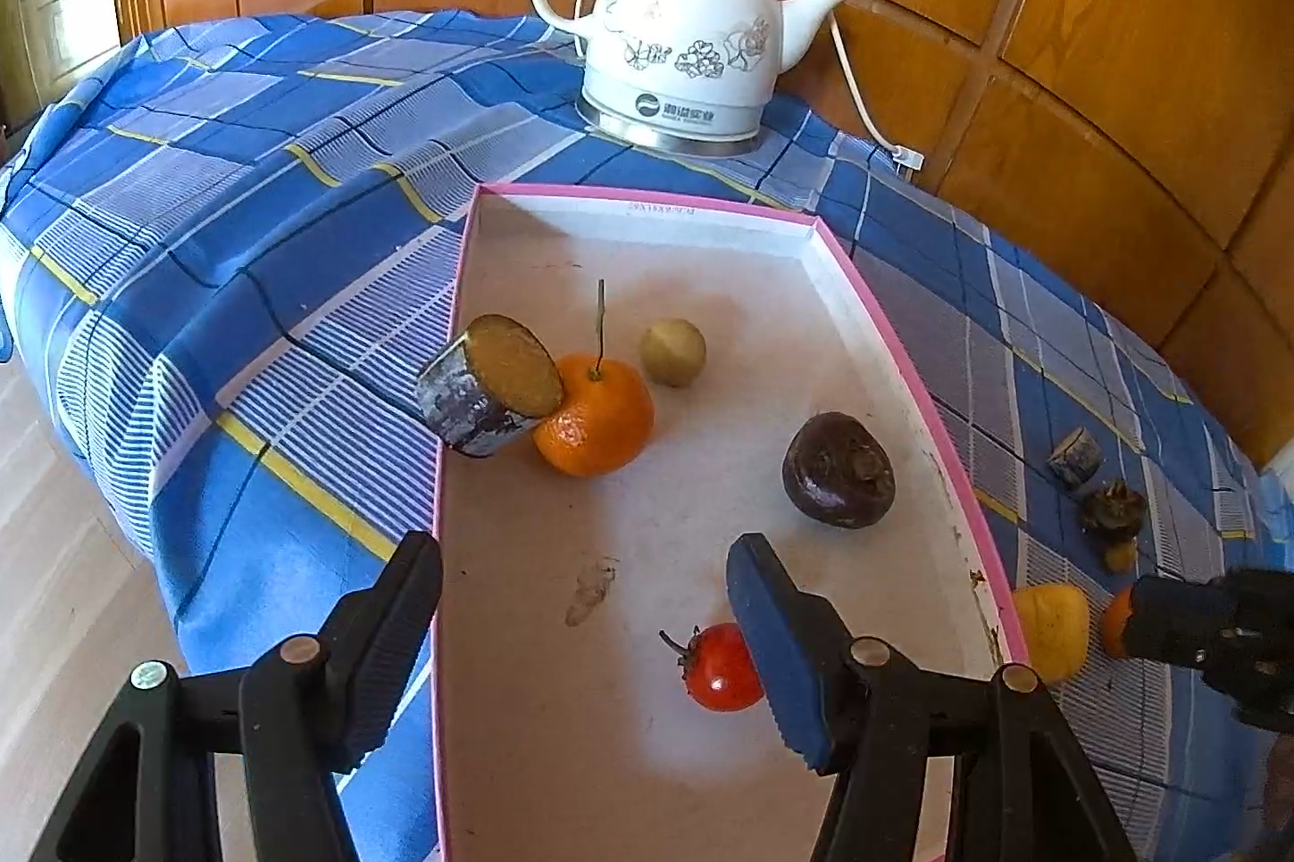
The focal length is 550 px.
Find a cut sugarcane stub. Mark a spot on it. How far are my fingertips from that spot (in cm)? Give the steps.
Where the fingertips would meet: at (581, 539), depth: about 13.1 cm
Cut sugarcane stub: at (495, 383), depth: about 14.5 cm
Ahead = object depth - fingertip depth = 14.5 - 13.1 = 1.4 cm
Right of the fingertips: about -2.3 cm
Down from the fingertips: about -3.8 cm
Distance = sqrt(ahead^2 + right^2 + down^2) = sqrt(1.4^2 + (-2.3)^2 + (-3.8)^2) = 4.7 cm
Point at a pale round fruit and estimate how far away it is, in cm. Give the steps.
Pixel: (673, 347)
Opposite edges: (672, 318), (672, 386)
Size in pixels = 386 - 318 = 68 px
Physical size: about 2.7 cm
Distance from the camera = focal length * physical size / size in pixels = 550 * 2.7 / 68 = 21.8 cm
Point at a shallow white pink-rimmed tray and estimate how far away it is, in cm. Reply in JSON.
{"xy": [594, 798], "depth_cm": 12.2}
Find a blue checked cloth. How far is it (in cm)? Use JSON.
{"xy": [221, 250], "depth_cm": 24.4}
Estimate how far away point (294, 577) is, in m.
0.155
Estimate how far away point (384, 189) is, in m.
0.265
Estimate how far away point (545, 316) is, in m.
0.237
